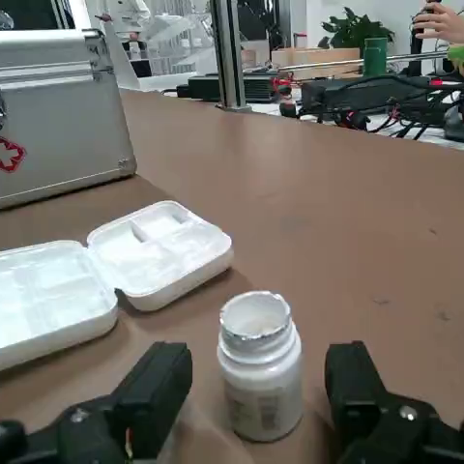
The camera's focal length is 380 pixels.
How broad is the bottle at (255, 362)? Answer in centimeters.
Somewhere near 3.0 cm.

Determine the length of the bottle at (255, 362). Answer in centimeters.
around 6.0 cm

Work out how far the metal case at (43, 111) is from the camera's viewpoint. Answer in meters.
Estimated at 0.363 m.

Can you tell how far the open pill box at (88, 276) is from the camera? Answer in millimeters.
239 mm, roughly.

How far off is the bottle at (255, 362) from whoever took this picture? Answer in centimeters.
It's roughly 13.1 cm from the lens.

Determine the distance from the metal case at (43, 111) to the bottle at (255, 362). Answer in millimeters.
Roughly 365 mm.

